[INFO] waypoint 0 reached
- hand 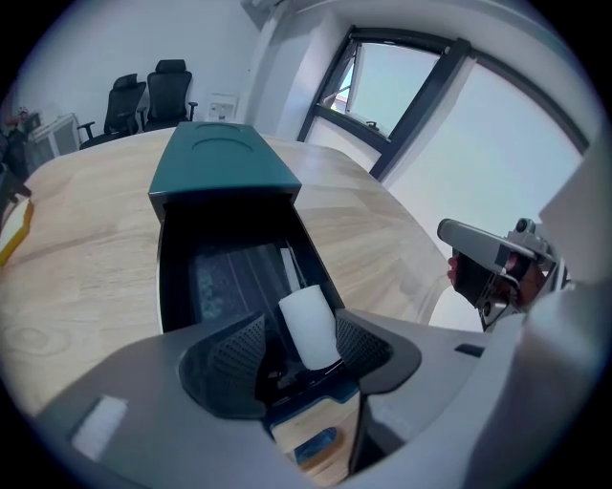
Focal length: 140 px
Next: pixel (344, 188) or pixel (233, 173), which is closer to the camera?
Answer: pixel (233, 173)
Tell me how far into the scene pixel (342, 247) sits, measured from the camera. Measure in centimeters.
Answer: 22.7
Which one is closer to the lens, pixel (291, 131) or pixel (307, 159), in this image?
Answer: pixel (307, 159)
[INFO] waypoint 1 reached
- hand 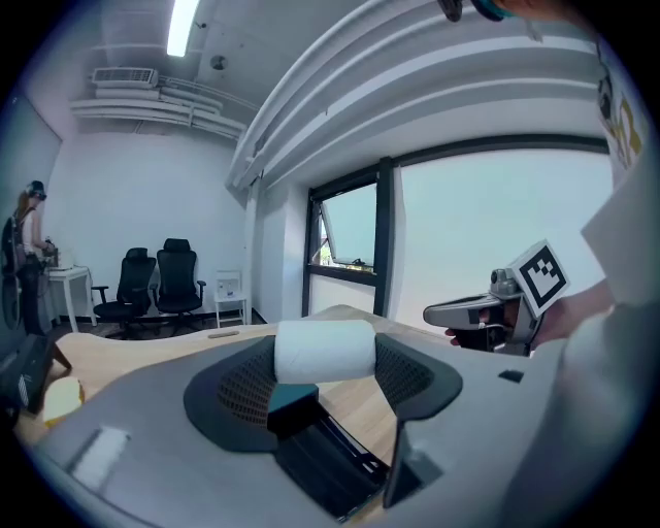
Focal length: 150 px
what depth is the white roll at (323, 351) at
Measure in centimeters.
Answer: 8.0
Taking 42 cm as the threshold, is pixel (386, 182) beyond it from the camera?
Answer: Yes.
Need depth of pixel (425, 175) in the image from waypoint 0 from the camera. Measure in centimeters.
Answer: 68.2
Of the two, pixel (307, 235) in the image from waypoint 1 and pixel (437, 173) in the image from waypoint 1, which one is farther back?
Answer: pixel (307, 235) in the image from waypoint 1
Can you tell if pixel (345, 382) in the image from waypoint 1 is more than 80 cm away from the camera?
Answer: No.
